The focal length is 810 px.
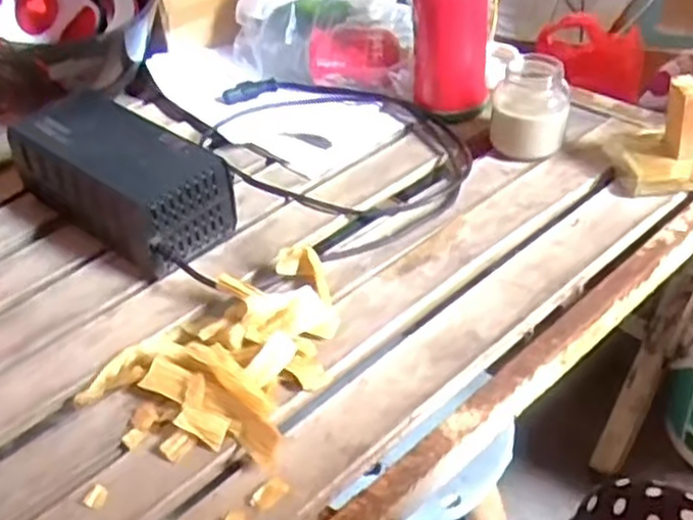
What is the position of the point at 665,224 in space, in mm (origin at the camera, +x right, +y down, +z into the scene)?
(292, -33, 746)

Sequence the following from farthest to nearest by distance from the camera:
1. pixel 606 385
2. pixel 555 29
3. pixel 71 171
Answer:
pixel 555 29, pixel 606 385, pixel 71 171

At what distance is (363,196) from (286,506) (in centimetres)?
36.0

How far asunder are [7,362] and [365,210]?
35.2cm

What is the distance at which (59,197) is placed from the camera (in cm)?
77.4

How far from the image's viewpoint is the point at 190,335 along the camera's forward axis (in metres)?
0.67

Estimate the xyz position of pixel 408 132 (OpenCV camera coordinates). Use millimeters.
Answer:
(68, -139, 884)

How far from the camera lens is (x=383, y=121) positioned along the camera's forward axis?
0.93 metres

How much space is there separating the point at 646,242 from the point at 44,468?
1.745ft

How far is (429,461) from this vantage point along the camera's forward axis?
57.2cm

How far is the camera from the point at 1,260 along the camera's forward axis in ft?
2.57

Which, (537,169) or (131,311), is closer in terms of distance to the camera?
(131,311)

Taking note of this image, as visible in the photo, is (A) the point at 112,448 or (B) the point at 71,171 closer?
(A) the point at 112,448

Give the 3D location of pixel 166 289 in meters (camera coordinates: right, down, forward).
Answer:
(-0.161, 0.026, 0.723)

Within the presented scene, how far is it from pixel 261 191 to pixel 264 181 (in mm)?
14

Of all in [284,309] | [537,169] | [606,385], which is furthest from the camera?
[606,385]

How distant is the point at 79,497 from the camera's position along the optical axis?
22.14 inches

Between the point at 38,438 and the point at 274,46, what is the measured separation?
53.0 centimetres

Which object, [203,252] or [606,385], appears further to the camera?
[606,385]

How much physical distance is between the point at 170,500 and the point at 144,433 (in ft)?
0.19

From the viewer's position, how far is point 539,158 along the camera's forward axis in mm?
837

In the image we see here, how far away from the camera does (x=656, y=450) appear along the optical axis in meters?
1.06

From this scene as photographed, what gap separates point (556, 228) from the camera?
2.445 ft
